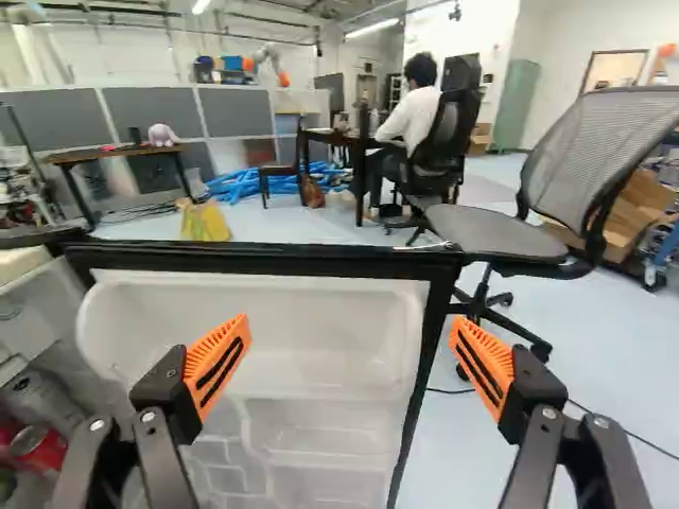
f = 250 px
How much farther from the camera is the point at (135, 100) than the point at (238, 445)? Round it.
Approximately 2.1 m
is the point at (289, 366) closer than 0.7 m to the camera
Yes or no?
Yes
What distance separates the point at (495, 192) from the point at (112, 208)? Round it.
Approximately 4.6 m
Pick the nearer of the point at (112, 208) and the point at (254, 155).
The point at (112, 208)
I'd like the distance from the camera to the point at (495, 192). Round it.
Approximately 3.4 m
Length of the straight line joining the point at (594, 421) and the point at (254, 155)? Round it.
Approximately 3.8 m
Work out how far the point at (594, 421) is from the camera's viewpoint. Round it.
Approximately 0.1 m
